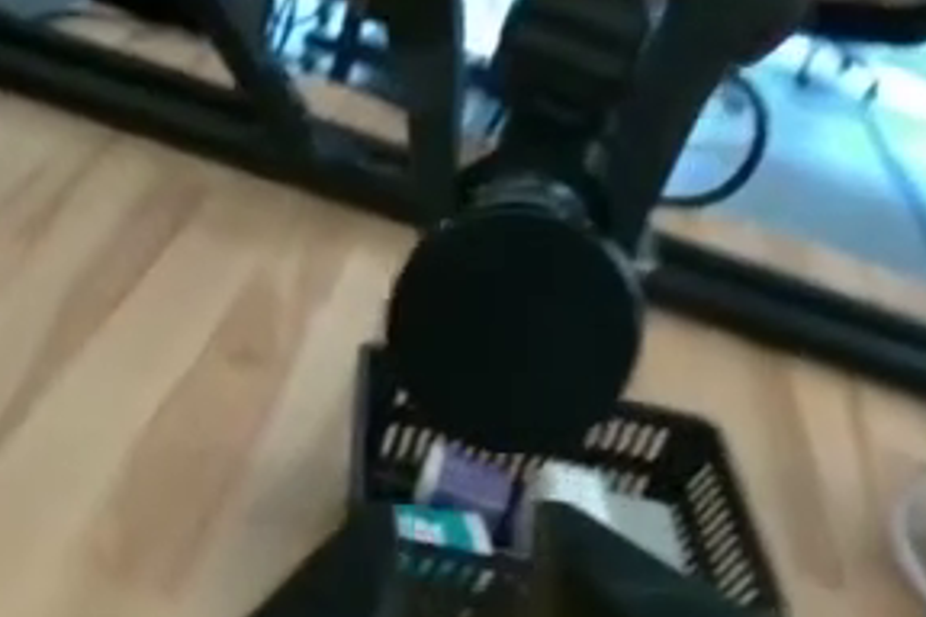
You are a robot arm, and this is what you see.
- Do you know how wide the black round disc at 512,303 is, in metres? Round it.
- 0.04 metres wide.
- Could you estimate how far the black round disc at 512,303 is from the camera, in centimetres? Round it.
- Roughly 19 centimetres from the viewpoint.
